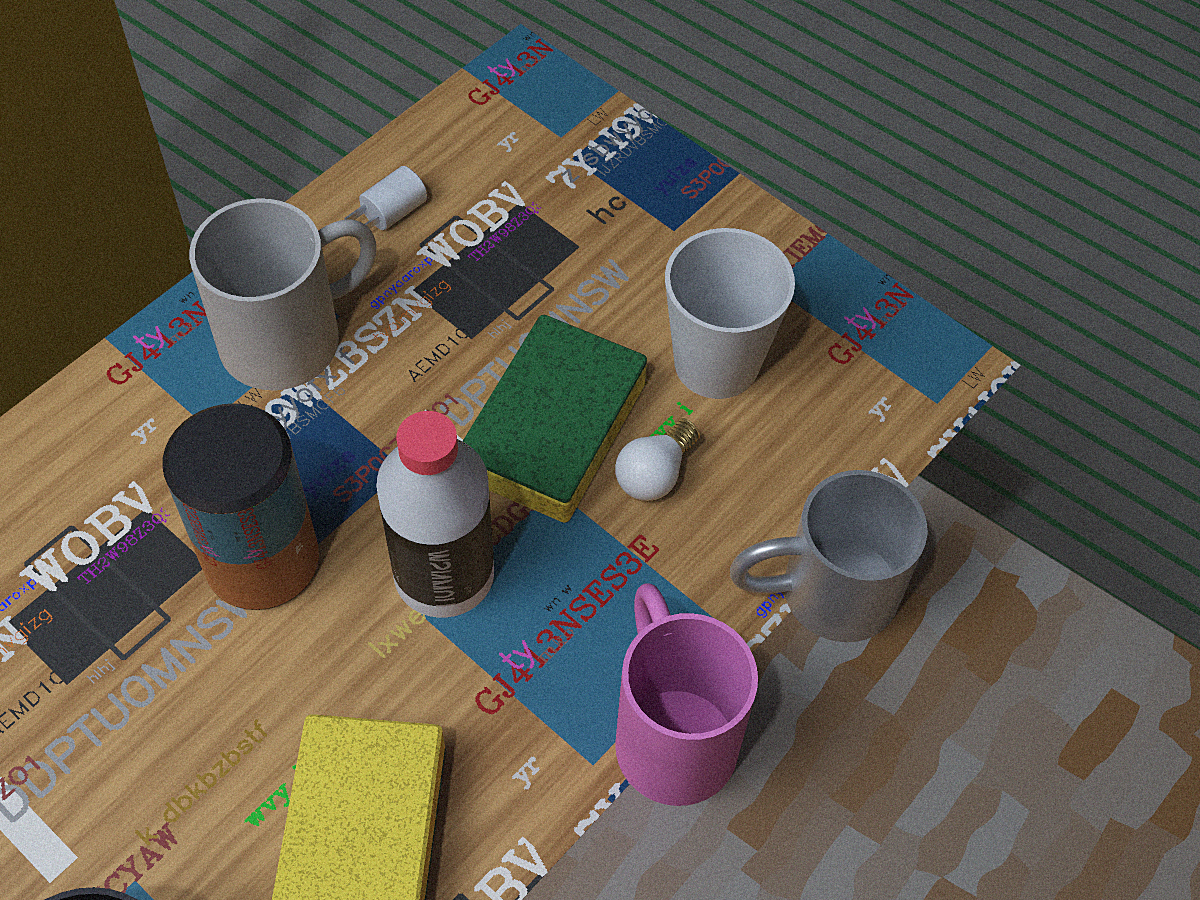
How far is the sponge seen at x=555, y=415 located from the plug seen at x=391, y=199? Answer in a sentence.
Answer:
The sponge seen at x=555, y=415 and the plug seen at x=391, y=199 are 20.0 cm apart.
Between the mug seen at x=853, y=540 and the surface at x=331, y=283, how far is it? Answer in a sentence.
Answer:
As the crow flies, the surface at x=331, y=283 to the mug seen at x=853, y=540 is 35.9 cm.
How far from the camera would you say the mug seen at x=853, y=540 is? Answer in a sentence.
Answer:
Relative to the camera, the mug seen at x=853, y=540 sits at a depth of 94.0 cm.
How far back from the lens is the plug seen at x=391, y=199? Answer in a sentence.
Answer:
The plug seen at x=391, y=199 has a depth from the camera of 103.8 cm.
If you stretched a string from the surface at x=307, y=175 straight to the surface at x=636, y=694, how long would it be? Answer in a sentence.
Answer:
Between the surface at x=307, y=175 and the surface at x=636, y=694, the distance is 120.6 cm.
